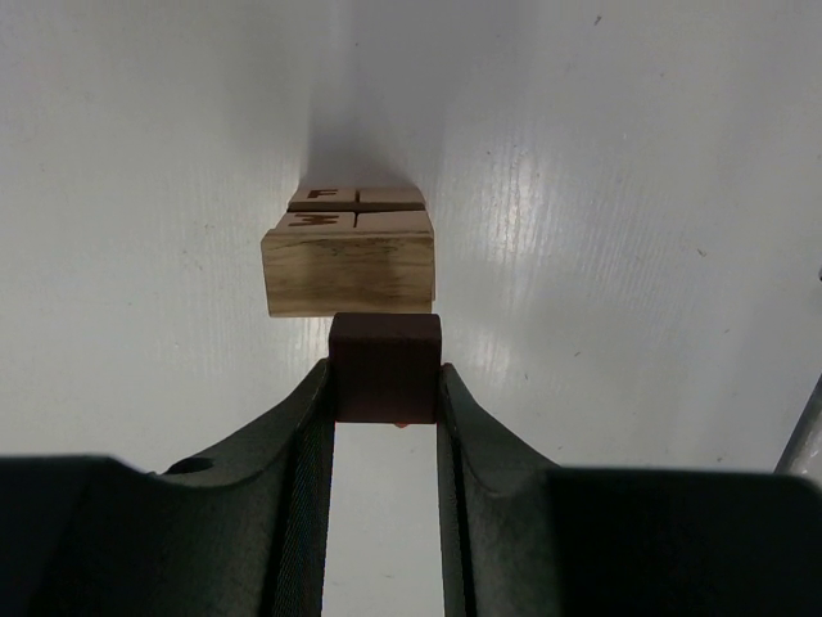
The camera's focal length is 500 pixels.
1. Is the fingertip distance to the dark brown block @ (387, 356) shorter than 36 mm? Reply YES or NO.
YES
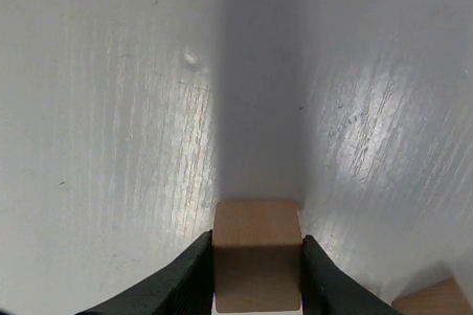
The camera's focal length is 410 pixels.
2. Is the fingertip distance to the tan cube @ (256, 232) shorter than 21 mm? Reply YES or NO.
YES
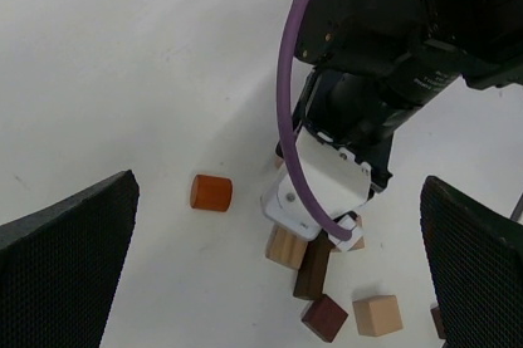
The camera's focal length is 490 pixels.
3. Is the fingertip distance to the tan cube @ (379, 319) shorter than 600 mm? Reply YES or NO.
YES
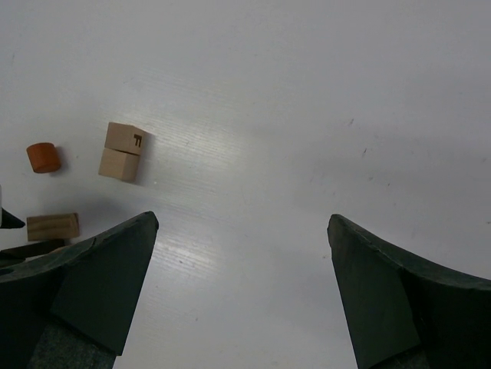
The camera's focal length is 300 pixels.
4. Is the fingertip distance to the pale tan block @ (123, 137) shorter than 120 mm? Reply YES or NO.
NO
